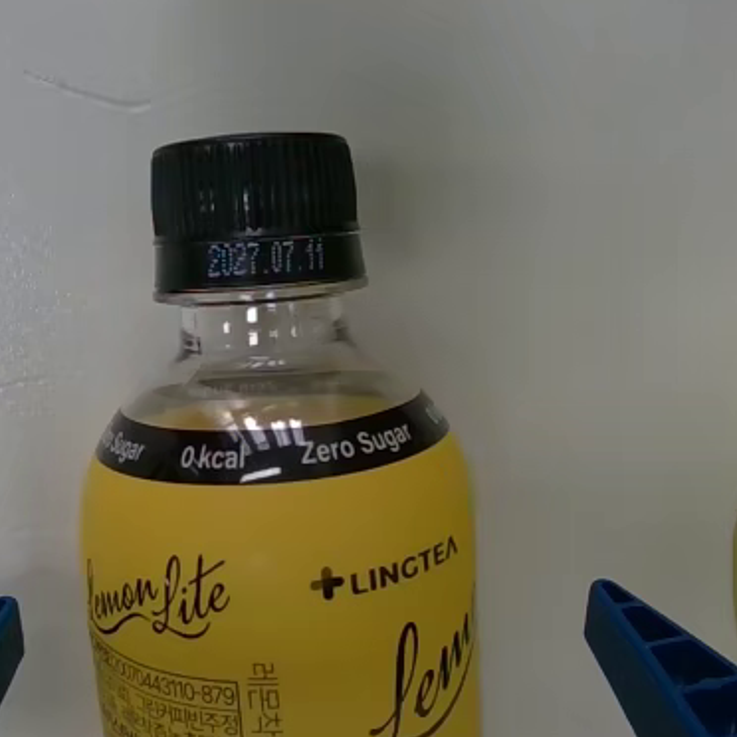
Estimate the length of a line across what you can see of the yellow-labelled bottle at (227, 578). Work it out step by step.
Physical size ≈ 5.6 cm
Edges: (86, 583), (474, 572)
Size in pixels = √((474 - 86)² + (583 - 572)²) = 388 px
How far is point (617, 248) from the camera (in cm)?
17.2
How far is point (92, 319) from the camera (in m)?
0.145
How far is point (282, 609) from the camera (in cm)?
9.6
